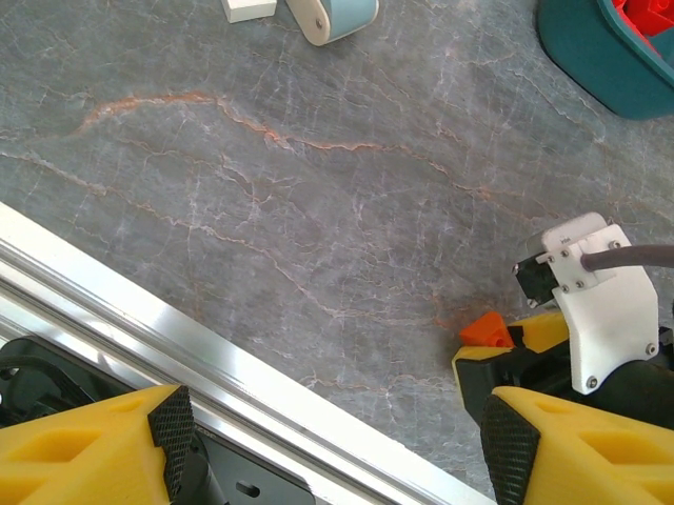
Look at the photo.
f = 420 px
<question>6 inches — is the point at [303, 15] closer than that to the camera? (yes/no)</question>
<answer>No</answer>
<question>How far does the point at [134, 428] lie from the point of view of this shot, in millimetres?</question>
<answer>70 millimetres</answer>
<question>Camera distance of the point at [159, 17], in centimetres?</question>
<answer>24.7 centimetres</answer>
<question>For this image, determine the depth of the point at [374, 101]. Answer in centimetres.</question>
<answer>28.4 centimetres</answer>
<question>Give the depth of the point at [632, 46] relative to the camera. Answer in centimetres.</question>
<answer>26.7 centimetres</answer>
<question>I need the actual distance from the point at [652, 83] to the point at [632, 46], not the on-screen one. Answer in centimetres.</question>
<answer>3.9 centimetres</answer>
